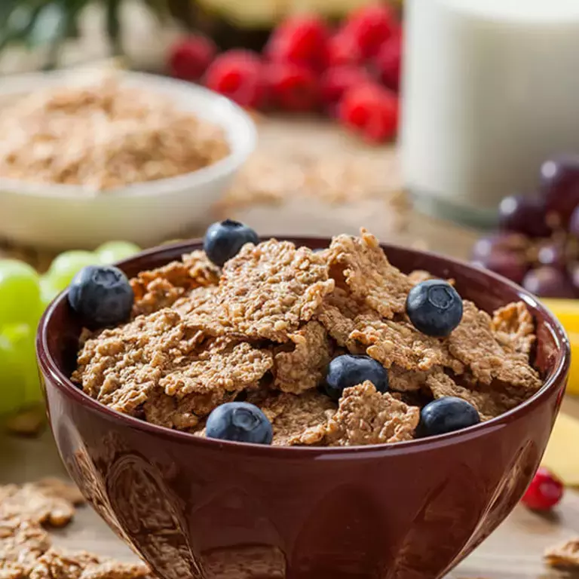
**Question:** Before I go further, how long is the blueberry at 239,424? [centimetres] Leave out the unit.
**Answer:** 1.3

**Question:** Between the single bran flake at 272,289 and the red grape at 523,215, which is nearer the lens?
**Answer:** single bran flake

**Question:** Ignore everything else; how wide is the single bran flake at 272,289? [centimetres] Leave out the unit.
**Answer:** 2.3

**Question:** Seen from the camera, which is farther off, the raspberry at 300,42 or the blueberry at 239,424?
**Answer:** raspberry

**Question:** Can you estimate how wide the raspberry at 300,42 actually is? [centimetres] Leave out the unit.
**Answer:** 2.0

